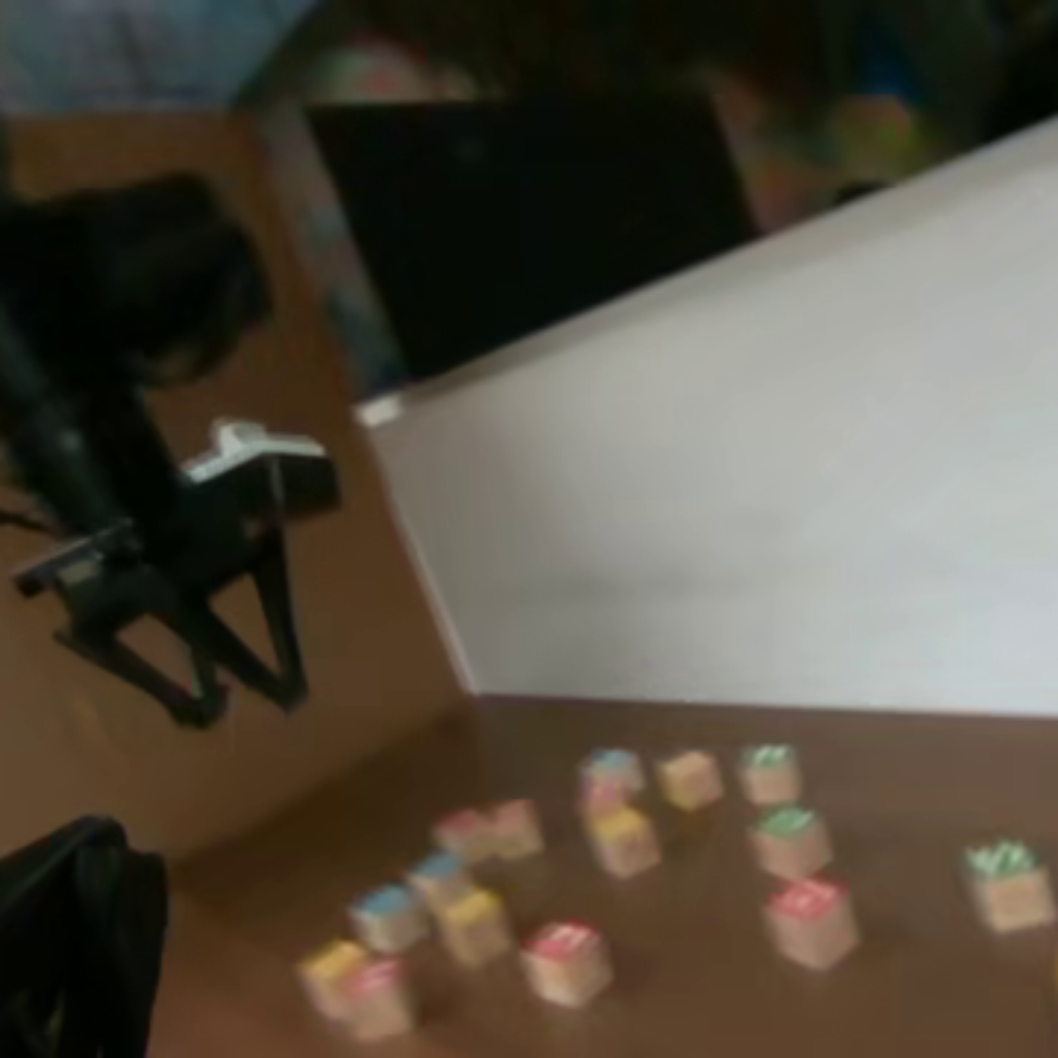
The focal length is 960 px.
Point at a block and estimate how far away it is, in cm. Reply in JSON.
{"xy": [806, 912], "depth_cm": 49.4}
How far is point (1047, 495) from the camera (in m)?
0.63
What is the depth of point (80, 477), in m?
0.37
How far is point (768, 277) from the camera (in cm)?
72.0
